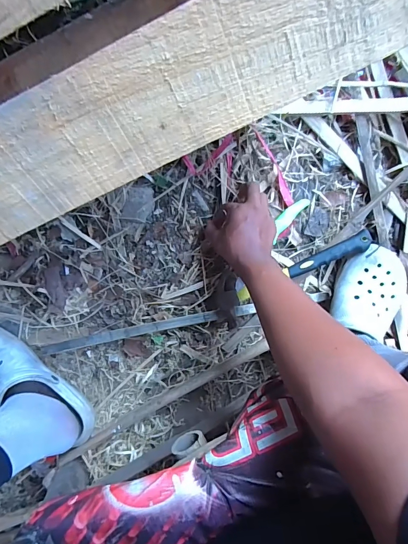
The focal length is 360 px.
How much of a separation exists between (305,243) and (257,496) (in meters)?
0.39

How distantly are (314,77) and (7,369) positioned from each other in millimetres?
596

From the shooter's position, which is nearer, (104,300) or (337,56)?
(337,56)

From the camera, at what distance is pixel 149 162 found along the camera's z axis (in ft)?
0.98

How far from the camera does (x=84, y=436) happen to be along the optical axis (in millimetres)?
611

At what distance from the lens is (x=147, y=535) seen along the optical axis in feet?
1.32

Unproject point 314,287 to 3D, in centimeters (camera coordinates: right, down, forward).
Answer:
(19.6, 2.7, 63.0)

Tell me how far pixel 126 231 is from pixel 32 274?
17.6cm

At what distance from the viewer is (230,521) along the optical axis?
0.40 metres

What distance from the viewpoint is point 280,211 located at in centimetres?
59.9

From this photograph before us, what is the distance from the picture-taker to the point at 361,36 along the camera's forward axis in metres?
0.26

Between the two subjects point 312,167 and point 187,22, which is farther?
point 312,167

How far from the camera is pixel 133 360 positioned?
646 millimetres

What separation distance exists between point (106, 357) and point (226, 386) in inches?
9.00

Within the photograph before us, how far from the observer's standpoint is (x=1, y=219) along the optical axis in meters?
0.31

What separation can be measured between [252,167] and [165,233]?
18.1cm

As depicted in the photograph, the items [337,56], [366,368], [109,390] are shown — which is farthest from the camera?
[109,390]

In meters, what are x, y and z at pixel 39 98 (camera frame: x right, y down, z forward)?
(-0.116, -0.123, 0.252)

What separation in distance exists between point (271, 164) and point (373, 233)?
0.21 meters

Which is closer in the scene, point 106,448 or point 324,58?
point 324,58

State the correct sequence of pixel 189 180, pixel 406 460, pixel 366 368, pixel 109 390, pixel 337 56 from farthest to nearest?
pixel 109 390 → pixel 189 180 → pixel 366 368 → pixel 337 56 → pixel 406 460

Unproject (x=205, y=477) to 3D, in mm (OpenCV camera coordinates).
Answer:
(2, 238, 412)

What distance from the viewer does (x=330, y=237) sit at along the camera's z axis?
610 mm
